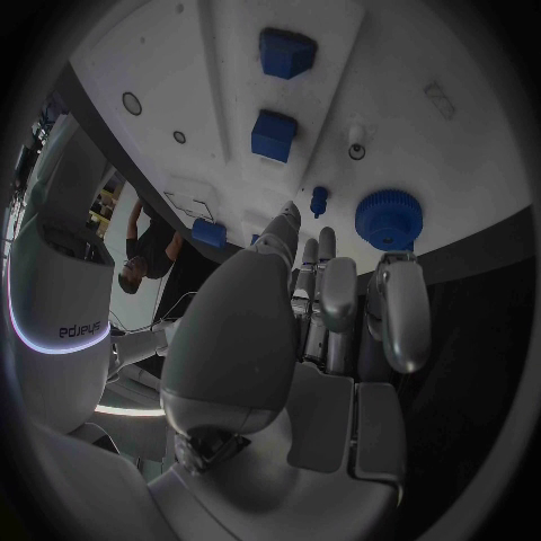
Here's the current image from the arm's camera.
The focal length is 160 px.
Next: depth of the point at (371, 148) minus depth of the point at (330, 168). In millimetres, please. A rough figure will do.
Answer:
-27
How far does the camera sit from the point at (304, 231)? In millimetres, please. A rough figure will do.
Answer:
191
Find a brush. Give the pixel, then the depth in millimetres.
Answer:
not in this picture
